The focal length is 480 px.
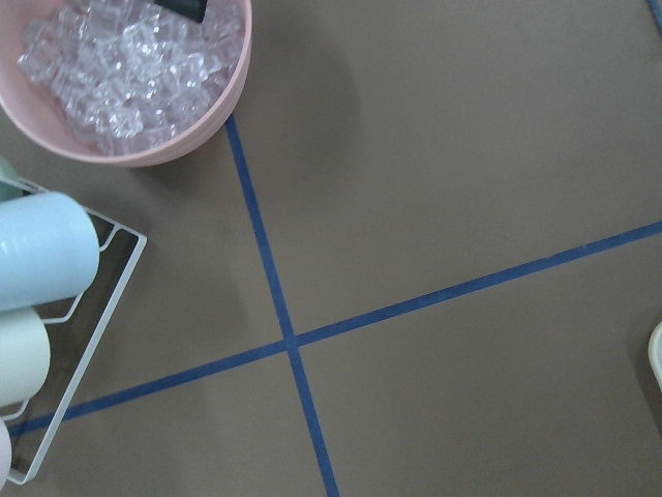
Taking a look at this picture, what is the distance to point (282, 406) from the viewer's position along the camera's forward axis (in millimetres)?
409

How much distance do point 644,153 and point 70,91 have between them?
48.6cm

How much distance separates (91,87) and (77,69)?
0.061 ft

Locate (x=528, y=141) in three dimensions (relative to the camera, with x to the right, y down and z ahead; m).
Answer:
(0.174, -0.098, 0.427)

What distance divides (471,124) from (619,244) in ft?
0.539

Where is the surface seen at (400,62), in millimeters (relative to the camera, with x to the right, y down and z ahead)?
(63, -172, 439)

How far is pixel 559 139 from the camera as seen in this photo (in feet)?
1.398

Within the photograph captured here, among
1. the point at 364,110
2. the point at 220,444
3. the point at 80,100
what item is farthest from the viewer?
the point at 364,110

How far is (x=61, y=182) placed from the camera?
436 millimetres

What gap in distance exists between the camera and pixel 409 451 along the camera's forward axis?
1.318ft

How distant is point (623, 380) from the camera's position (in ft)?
1.319

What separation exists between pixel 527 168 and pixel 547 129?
40mm

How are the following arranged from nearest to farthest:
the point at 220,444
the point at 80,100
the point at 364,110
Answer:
the point at 80,100, the point at 220,444, the point at 364,110

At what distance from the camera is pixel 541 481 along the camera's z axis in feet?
1.298

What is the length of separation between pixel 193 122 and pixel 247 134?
68 millimetres

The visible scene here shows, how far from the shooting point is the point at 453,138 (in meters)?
0.430

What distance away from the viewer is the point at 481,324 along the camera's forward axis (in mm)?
411

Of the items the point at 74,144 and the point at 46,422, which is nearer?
the point at 74,144

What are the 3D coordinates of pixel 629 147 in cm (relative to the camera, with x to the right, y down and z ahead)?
(26.3, -9.2, 42.3)

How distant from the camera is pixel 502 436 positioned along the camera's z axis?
401mm

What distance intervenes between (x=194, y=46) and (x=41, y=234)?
18.7 centimetres

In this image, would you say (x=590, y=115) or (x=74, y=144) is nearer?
(x=74, y=144)
